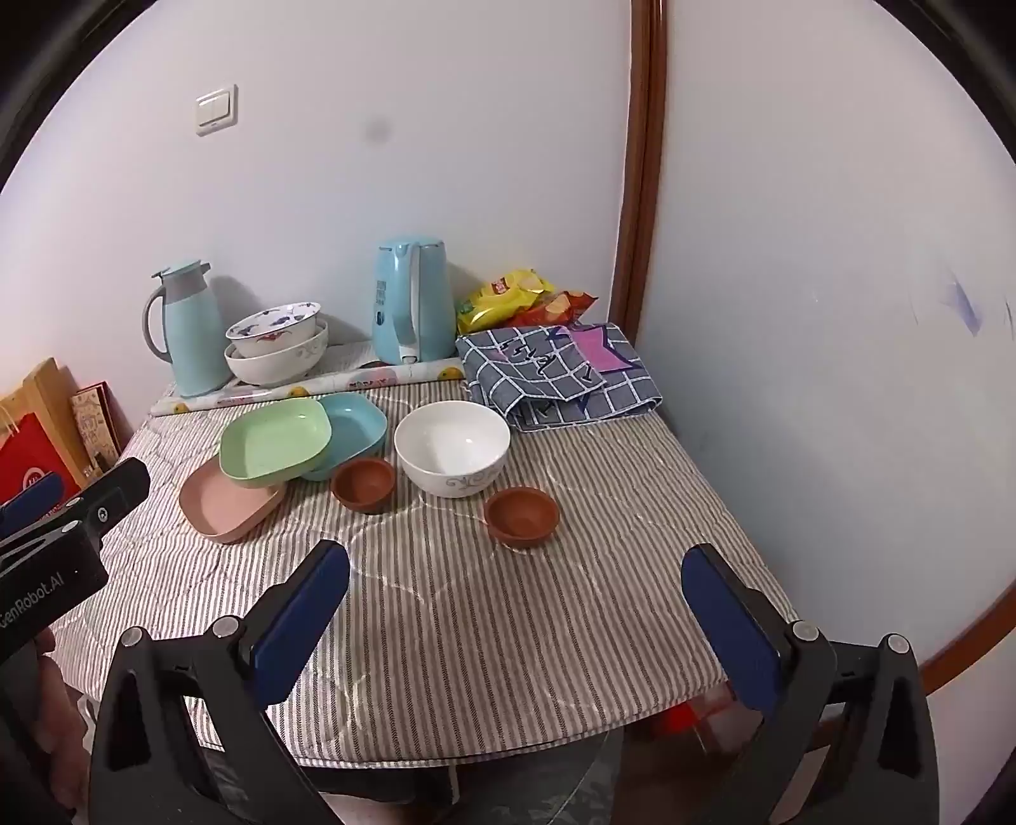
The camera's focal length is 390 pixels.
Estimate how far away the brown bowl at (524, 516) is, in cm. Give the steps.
Real span ≈ 7.2 cm
Edge pixels: (484, 517), (559, 517)
Span in the image = 559 - 484 = 75 px
Distance from the camera = focal length * real span / span in the image = 390 * 7.2 / 75 = 37.4 cm
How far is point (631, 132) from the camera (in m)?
0.57
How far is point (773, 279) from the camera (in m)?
0.41
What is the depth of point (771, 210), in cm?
37.5
